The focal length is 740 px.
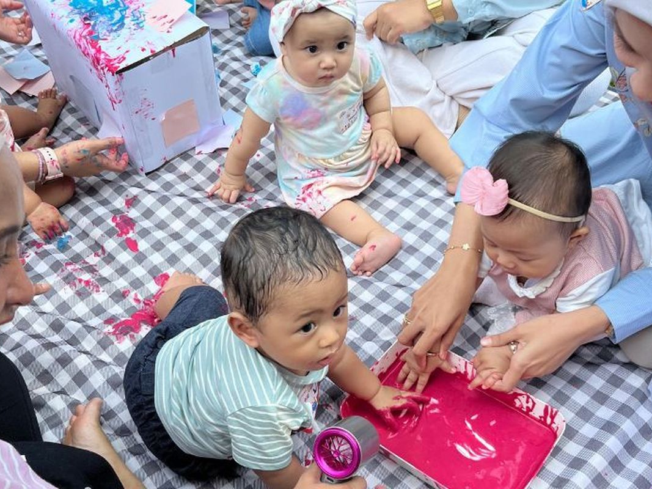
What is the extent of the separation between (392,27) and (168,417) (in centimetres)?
104

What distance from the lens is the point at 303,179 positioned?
1.60 m

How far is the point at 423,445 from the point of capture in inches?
47.4

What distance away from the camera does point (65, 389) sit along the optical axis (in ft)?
4.22

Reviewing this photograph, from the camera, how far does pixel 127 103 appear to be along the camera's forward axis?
5.11ft

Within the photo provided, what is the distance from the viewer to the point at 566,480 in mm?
1144

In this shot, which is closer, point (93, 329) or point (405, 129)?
point (93, 329)

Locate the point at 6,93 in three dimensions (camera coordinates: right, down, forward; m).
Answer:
(-0.83, -0.39, 1.91)

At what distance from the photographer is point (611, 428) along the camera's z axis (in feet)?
3.97

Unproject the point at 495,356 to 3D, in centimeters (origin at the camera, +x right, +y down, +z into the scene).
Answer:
(28, 18, 120)

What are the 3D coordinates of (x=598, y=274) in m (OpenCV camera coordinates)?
(0.44, 0.05, 1.21)

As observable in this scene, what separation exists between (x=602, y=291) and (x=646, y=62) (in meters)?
0.42

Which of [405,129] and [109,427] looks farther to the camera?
[405,129]

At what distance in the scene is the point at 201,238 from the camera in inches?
61.0

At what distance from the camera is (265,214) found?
0.96m

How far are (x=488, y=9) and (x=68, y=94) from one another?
104 cm

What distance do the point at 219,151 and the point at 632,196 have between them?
91cm

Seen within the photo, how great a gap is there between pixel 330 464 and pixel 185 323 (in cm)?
39

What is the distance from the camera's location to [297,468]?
1.05m

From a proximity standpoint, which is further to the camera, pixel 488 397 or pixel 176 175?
pixel 176 175

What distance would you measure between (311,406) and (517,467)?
0.34 metres
